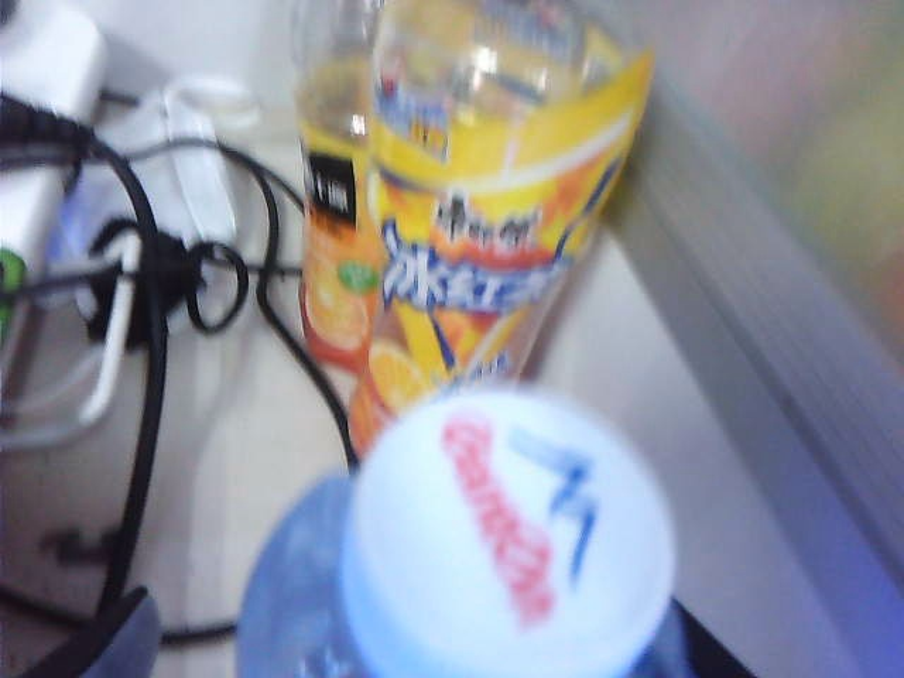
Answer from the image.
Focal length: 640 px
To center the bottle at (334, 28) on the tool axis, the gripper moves 4 cm to the left and 6 cm up.
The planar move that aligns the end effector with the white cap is 1 cm to the right and 3 cm up.
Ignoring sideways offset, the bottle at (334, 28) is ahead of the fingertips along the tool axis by 18 cm.
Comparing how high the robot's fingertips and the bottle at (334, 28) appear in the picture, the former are lower.
